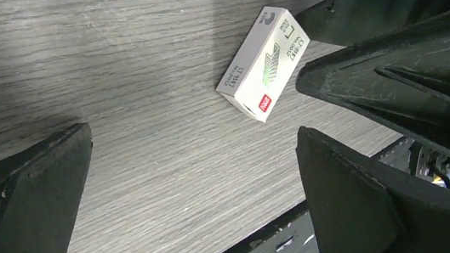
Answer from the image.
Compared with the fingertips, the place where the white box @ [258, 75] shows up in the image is higher.
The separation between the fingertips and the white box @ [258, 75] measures 57 mm.
